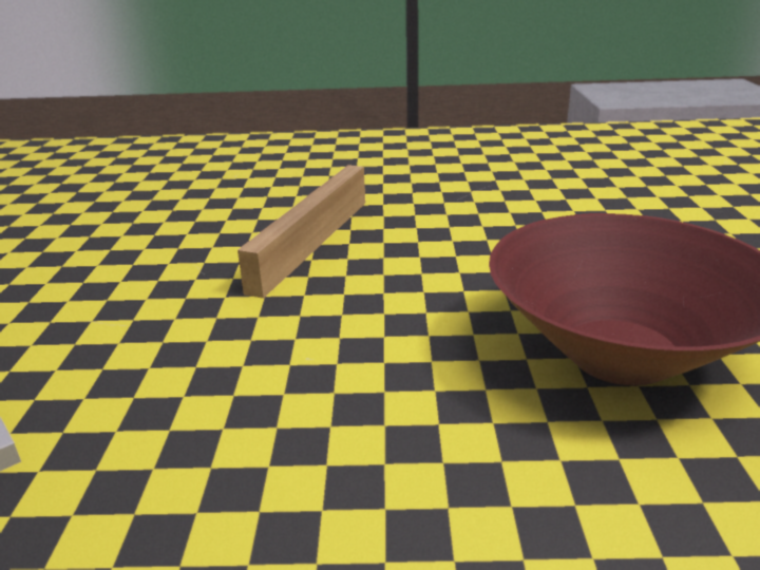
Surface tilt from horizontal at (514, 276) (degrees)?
50°
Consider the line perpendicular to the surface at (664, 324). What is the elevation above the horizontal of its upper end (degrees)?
43°
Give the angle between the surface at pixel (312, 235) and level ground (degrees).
90°
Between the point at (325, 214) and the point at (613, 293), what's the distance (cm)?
15.7 cm
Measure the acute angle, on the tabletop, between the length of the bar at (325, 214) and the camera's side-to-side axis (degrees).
69°
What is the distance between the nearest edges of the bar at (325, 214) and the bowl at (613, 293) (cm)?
10.6 cm
